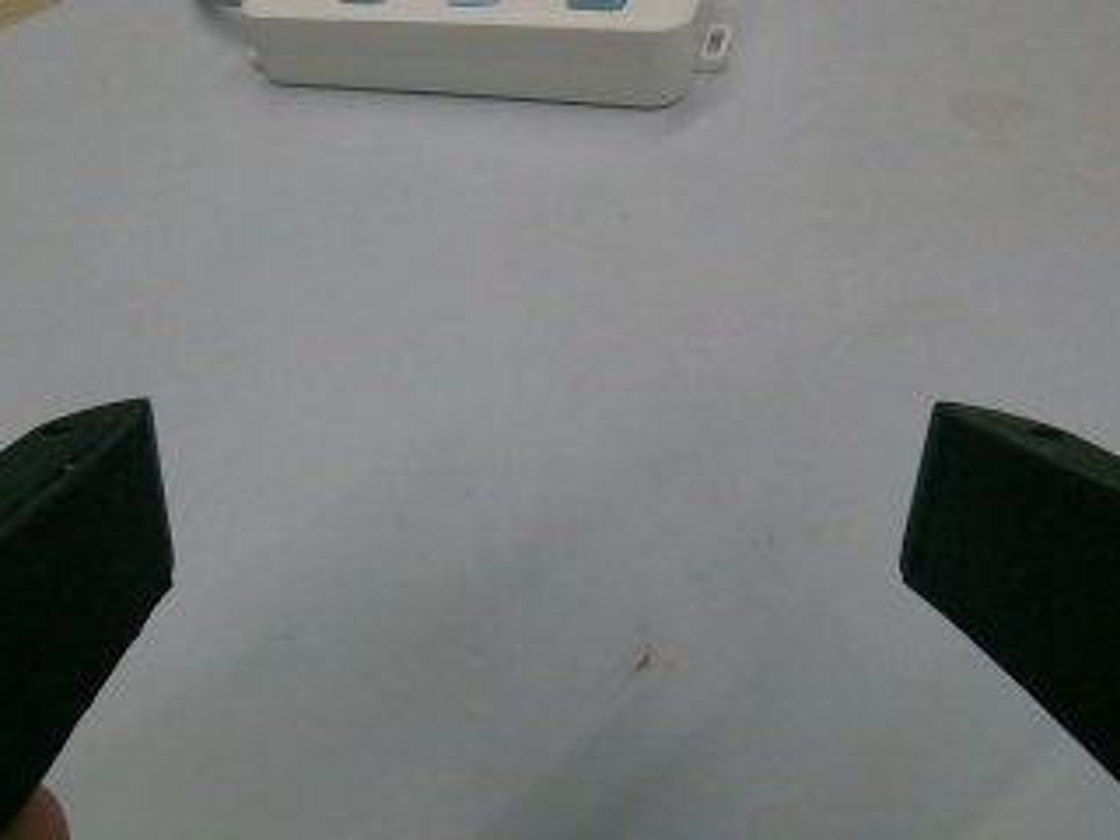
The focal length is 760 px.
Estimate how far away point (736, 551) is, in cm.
16.5
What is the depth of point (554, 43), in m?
0.245
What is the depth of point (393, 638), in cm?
16.6
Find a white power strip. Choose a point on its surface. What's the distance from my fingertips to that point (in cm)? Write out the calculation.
Where the fingertips would meet: pixel (544, 470), depth ≈ 11.4 cm
White power strip: pixel (575, 50), depth ≈ 24.4 cm
Ahead = object depth - fingertip depth = 24.4 - 11.4 = 13.0 cm
Right of the fingertips ≈ 2.1 cm
Down from the fingertips ≈ -12.7 cm
Distance = √(ahead² + right² + down²) = √(13.0² + 2.1² + (-12.7)²) = 18.3 cm
